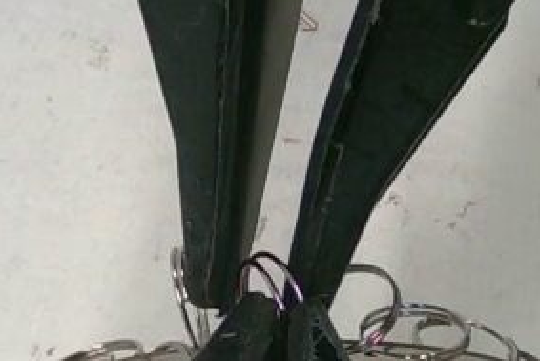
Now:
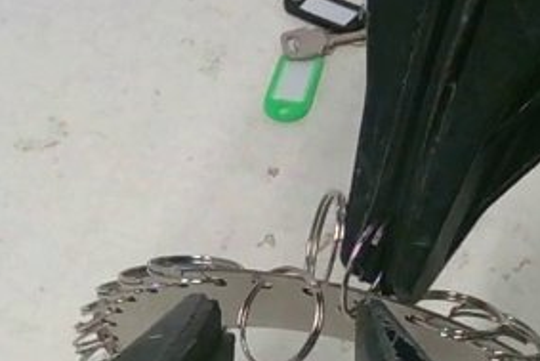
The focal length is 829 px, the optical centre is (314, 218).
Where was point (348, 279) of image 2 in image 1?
moved
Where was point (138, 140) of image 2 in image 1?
[40, 158]
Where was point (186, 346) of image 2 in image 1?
on the gripper
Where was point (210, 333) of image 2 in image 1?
on the gripper
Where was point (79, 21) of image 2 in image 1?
out of view
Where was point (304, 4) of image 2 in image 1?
out of view
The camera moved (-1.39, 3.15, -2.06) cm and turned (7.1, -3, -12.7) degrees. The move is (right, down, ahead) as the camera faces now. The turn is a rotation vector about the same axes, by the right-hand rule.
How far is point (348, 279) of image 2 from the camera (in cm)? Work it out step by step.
Same point in image 1: it moved, so can't triangulate
Depth ≈ 17.5 cm
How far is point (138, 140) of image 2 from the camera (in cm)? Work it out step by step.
Same point in image 1: (40, 158)
Lens distortion: small
Without the rotation = (40, 158) rotated by (-7.1, 3, 12.7) degrees = (97, 207)
Shift in y = 207 - 140 = 67 px
Pixels from centre = 207 - 218 = -11 px
Depth = (focal length * move down - pixels from centre * move ahead) / shift = (829 * 3.15 - (-11) * (-2.06)) / 67 = (2611.35 - 22.66) / 67 = 2588.69 / 67 = 38.6 cm
